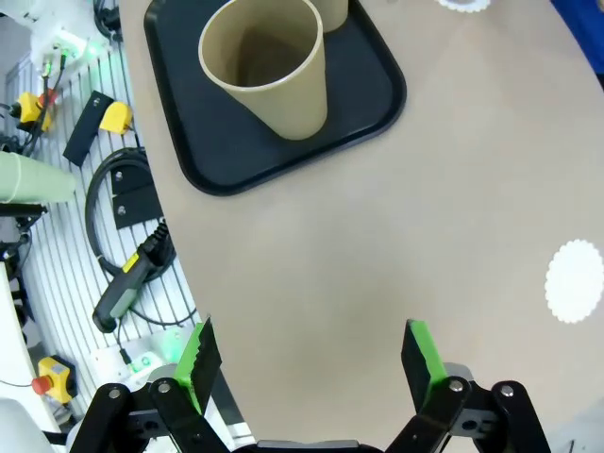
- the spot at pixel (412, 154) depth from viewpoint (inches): 13.4
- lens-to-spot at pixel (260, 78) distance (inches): 12.7
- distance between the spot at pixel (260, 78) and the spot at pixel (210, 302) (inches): 9.8
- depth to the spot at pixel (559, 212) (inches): 12.4
